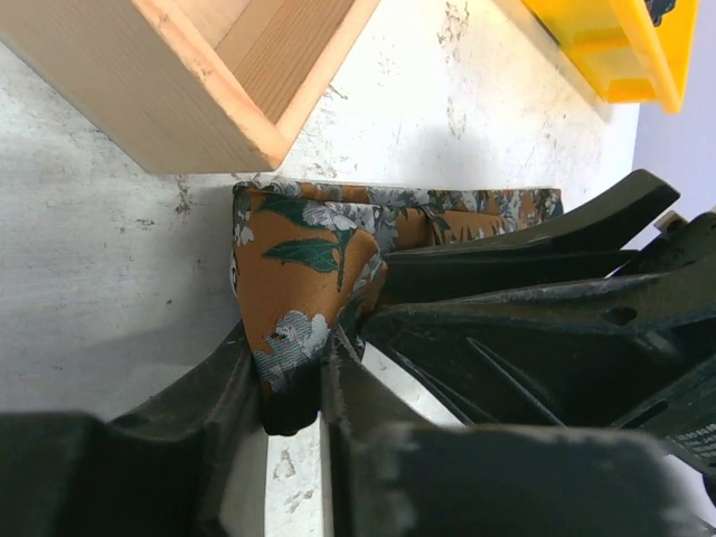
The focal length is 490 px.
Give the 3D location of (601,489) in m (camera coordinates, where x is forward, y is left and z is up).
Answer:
(0.032, -0.015, -0.014)

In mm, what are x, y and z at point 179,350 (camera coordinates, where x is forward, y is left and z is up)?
(148, 56, -26)

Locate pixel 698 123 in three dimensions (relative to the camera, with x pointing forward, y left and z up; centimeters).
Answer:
(66.7, -43.7, 18.7)

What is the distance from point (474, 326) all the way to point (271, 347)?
79 mm

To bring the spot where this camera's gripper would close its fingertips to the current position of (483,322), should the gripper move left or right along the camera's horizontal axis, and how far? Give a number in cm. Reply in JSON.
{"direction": "right", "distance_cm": 6.0}

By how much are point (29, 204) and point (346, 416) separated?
9.2 cm

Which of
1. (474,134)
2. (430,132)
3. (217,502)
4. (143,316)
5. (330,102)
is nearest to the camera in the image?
(217,502)

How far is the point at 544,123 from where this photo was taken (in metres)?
0.386

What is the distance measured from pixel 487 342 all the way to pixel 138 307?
0.363 feet

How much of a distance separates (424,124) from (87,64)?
179mm

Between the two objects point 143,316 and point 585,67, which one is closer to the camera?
point 143,316

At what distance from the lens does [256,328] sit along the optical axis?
0.109 m

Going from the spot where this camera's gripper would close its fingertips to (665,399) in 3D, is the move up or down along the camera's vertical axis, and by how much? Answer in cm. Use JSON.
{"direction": "down", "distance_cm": 2.1}

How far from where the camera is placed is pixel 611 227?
0.653 feet

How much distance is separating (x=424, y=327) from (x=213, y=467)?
11.6cm

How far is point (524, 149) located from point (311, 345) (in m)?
0.299

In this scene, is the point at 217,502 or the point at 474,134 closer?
the point at 217,502

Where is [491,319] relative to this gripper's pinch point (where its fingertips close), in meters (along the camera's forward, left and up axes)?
(0.012, -0.063, 0.002)

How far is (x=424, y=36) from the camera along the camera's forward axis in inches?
9.38

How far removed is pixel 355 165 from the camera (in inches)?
8.15

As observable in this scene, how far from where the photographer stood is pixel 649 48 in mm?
346

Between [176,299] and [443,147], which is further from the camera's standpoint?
[443,147]

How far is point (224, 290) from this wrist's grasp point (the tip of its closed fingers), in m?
0.029

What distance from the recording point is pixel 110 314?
128mm

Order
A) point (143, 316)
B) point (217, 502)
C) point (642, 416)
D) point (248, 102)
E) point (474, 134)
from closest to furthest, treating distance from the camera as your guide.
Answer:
point (217, 502), point (248, 102), point (143, 316), point (642, 416), point (474, 134)

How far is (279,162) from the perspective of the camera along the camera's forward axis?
101mm

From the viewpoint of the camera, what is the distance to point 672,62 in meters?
0.480
